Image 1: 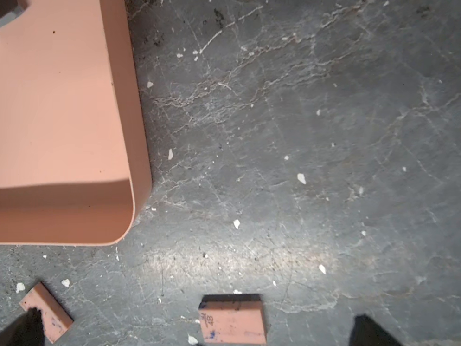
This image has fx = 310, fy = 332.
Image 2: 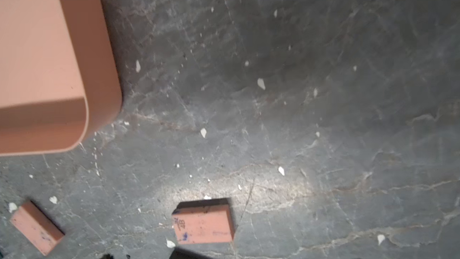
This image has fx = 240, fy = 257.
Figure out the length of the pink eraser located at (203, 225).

0.047 m

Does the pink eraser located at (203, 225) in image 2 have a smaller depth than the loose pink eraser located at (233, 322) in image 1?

yes

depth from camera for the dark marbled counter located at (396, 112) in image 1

0.173 m

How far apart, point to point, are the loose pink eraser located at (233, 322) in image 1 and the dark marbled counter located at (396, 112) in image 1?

0.161 m

